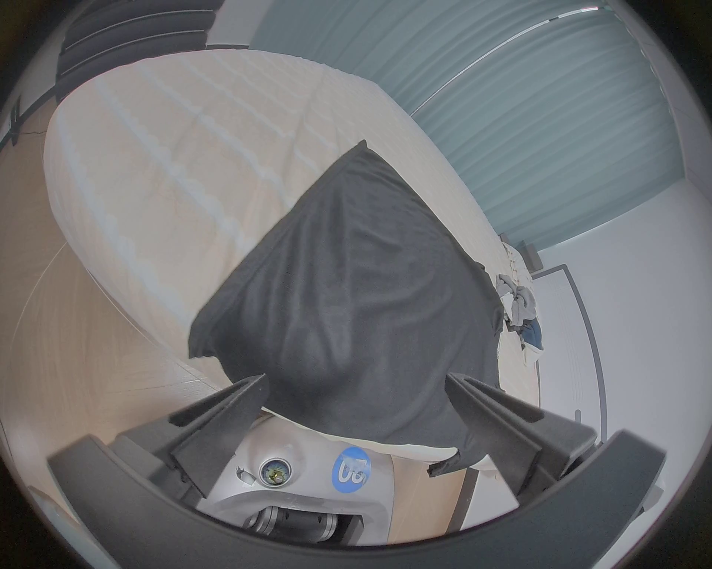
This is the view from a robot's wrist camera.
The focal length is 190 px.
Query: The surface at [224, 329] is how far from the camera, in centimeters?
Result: About 12.0 cm.
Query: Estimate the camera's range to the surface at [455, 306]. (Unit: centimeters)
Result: About 33.4 cm.
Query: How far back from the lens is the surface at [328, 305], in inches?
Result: About 6.9 in.
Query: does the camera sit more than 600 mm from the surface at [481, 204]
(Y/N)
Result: Y.
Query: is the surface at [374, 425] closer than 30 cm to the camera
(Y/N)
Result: Y.
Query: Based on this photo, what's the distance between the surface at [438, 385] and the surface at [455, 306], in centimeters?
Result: About 15.7 cm.
